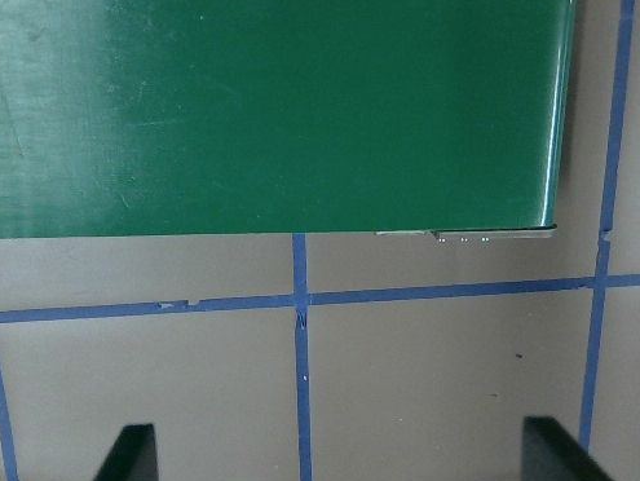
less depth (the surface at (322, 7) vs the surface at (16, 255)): The surface at (322, 7)
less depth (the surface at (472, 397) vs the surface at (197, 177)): The surface at (197, 177)
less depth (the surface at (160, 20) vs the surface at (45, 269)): The surface at (160, 20)
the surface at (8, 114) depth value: 0.35 meters
